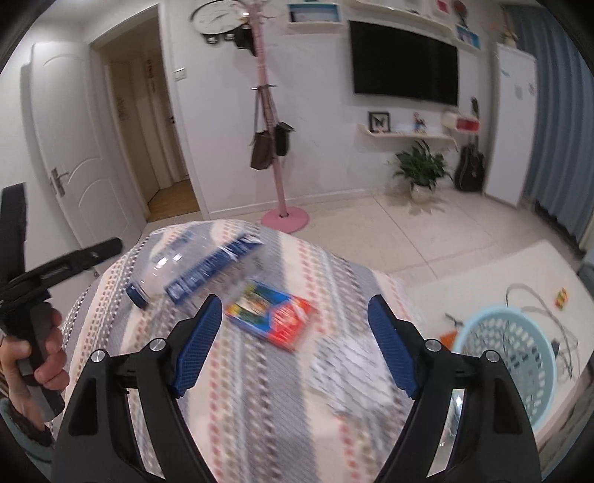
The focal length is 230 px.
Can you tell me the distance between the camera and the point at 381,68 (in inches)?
49.39

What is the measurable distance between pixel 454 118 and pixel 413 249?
1289mm

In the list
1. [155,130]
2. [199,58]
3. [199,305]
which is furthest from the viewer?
[155,130]

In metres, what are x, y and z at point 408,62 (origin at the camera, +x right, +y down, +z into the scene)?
(0.857, -1.383, 1.207)

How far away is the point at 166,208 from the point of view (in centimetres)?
233.9

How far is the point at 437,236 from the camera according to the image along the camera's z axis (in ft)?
4.764

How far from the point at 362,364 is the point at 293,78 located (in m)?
1.712

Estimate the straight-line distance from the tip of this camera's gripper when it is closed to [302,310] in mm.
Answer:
121

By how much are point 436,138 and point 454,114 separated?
308 mm

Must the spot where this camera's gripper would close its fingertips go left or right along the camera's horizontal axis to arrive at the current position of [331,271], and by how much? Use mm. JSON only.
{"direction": "right", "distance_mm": 44}

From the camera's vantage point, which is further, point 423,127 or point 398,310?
point 423,127

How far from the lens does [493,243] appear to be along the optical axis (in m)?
1.299

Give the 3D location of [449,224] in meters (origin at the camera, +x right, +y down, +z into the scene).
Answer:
(1.217, -0.136, 1.536)

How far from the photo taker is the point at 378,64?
1.231m

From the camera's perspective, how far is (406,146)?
171.8 cm

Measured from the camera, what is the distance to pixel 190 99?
51.29 inches

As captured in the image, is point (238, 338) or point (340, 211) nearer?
point (238, 338)

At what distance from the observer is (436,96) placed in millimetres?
1386

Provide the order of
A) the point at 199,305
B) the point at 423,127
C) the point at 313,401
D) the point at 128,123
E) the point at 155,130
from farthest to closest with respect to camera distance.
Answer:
1. the point at 155,130
2. the point at 128,123
3. the point at 423,127
4. the point at 199,305
5. the point at 313,401

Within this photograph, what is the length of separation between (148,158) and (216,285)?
10.863 feet

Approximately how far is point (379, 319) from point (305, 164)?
177.9 centimetres

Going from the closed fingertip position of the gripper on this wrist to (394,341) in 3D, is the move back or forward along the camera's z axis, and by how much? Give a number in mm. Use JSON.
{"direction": "back", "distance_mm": 49}

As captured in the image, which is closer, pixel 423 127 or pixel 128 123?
pixel 423 127

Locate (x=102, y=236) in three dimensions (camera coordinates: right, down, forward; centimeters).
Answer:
(-151.0, -3.7, 129.3)

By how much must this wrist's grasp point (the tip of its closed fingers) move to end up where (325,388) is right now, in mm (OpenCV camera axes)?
(24, 93, 42)

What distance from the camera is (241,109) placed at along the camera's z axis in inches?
55.77

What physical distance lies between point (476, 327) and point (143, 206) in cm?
277.2
